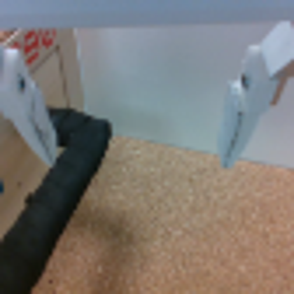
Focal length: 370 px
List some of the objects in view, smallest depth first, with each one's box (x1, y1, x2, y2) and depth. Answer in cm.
black foam tube: [0, 108, 112, 294], 22.2 cm
wooden box: [0, 28, 84, 238], 34.6 cm

